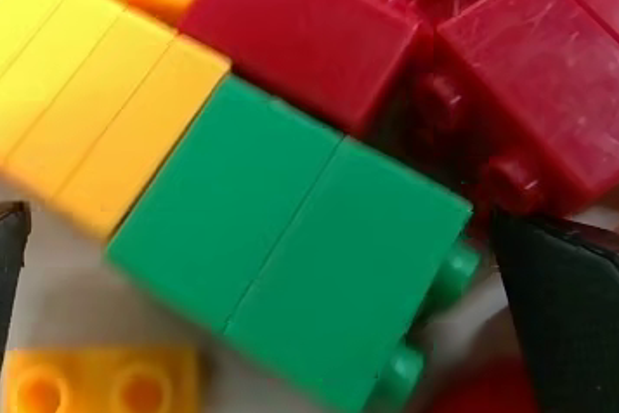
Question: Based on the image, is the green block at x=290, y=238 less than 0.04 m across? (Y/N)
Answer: Y

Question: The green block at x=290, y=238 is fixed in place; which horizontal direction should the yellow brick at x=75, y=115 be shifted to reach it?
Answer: Right

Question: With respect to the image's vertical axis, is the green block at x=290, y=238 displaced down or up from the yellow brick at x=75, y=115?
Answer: Down

